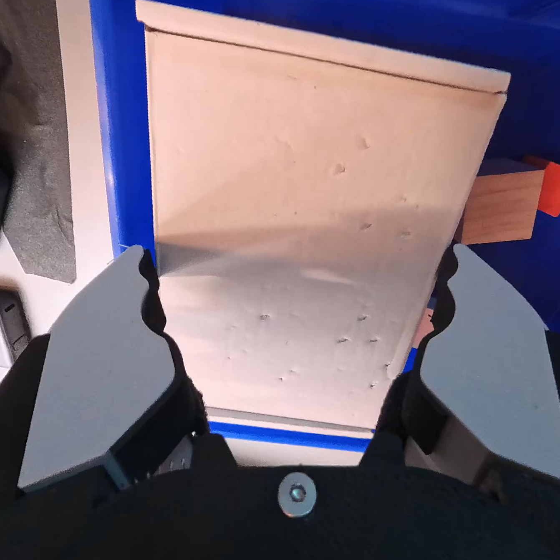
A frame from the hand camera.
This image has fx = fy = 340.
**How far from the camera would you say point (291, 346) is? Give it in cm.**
It's 14.2 centimeters away.

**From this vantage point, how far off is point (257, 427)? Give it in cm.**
Maybe 18.0 centimeters.

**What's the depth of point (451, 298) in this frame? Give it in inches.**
Approximately 3.6 inches.

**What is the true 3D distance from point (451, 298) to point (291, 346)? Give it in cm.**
I get 7.0 centimeters.

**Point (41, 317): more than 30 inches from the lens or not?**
no

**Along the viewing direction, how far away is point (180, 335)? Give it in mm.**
143 millimeters, roughly.

